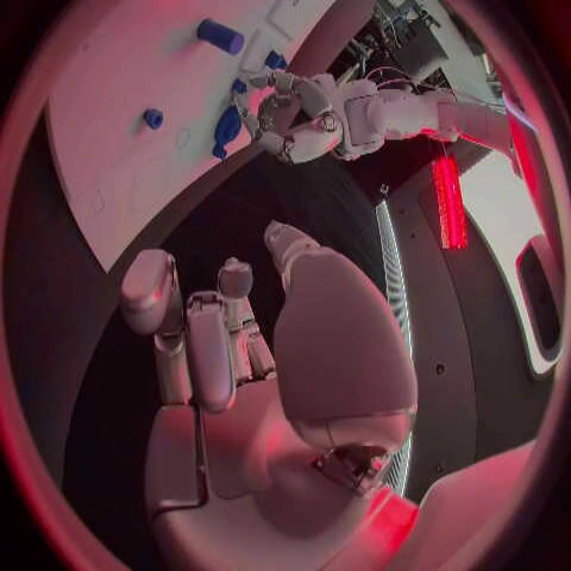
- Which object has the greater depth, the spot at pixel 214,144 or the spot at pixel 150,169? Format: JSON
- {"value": "spot at pixel 214,144"}
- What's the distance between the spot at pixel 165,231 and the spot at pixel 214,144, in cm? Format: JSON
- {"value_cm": 15.8}
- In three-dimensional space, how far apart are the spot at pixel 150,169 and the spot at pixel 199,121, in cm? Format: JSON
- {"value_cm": 7.9}
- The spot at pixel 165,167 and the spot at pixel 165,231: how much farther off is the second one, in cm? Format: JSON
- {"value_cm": 10.5}
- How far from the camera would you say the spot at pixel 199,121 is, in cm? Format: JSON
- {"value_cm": 14.8}
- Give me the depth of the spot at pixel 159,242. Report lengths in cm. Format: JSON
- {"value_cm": 25.1}
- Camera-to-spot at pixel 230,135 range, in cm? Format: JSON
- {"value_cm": 21.4}
